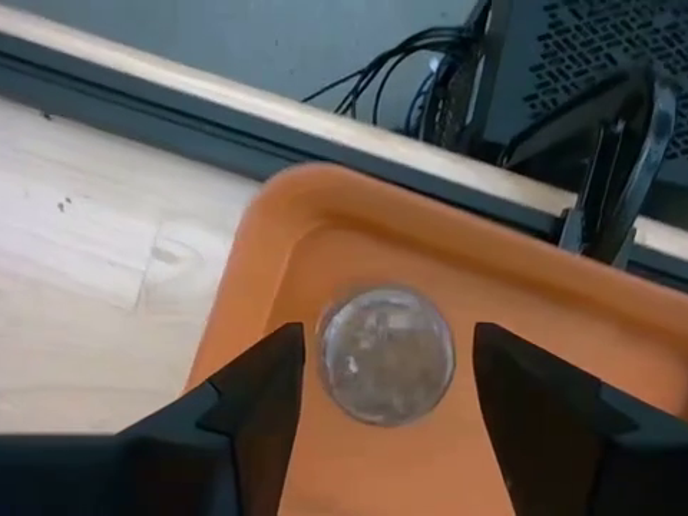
Prompt: Which is farther out, point (208, 172) or point (275, 217)?
[A] point (275, 217) [B] point (208, 172)
Response: B

Prompt: So how far is point (70, 406) from point (92, 274)?
[A] 33 mm [B] 52 mm
Response: B

Prompt: What distance separates point (70, 406) from the camera?
[A] 177 mm [B] 355 mm [C] 88 mm
Response: A

Prompt: What's the distance from my viewpoint to point (188, 76)?
[A] 323 mm [B] 634 mm [C] 165 mm [D] 1244 mm
Response: C

Prompt: Tell me the distance from the camera to point (92, 274).
[A] 176 mm [B] 294 mm [C] 492 mm
Response: A

